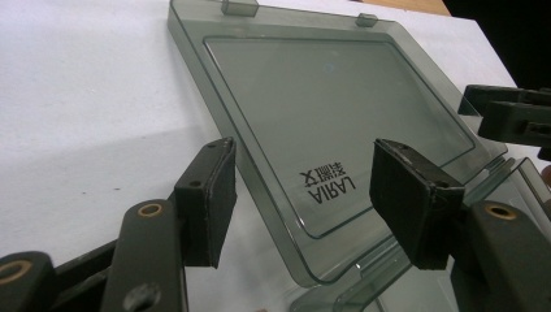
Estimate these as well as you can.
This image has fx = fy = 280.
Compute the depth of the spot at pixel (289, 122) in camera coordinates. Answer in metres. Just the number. 0.143
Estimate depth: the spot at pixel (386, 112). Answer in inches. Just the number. 7.6
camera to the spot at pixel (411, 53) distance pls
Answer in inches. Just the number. 9.5
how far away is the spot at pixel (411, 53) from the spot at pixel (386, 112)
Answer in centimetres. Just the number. 8.7
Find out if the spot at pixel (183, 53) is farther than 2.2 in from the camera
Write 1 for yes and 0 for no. 1
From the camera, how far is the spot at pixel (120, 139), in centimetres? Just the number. 10.6
